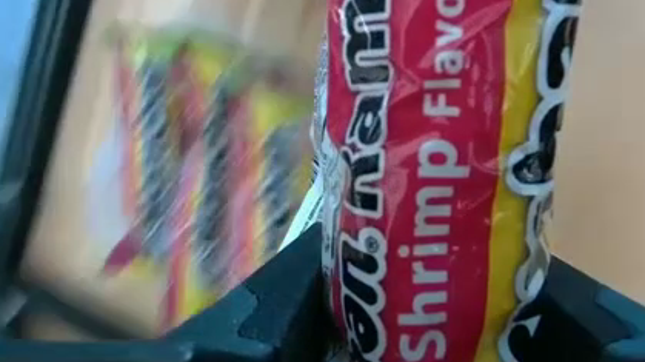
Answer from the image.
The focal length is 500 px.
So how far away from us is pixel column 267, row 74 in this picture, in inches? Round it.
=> 13
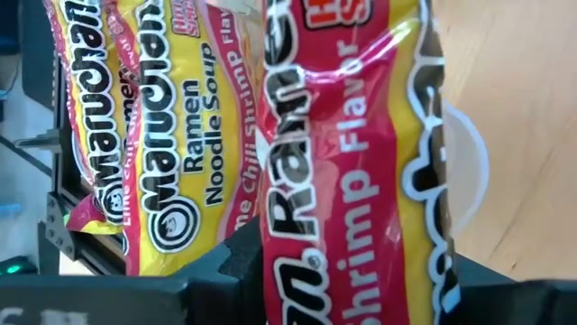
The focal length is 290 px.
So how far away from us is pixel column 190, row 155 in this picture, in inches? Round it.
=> 5
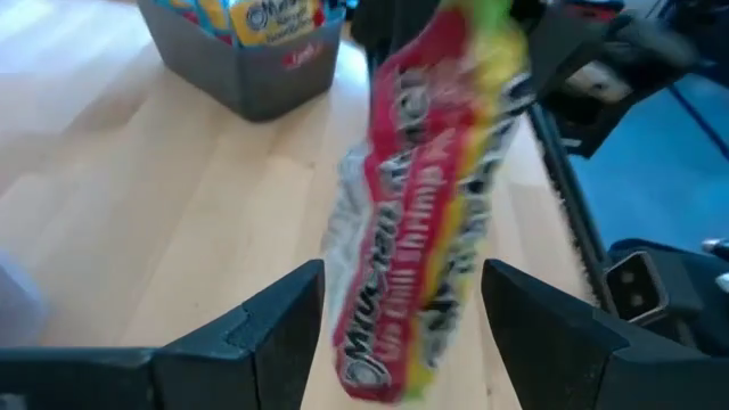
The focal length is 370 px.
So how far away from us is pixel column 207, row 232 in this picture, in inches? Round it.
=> 12
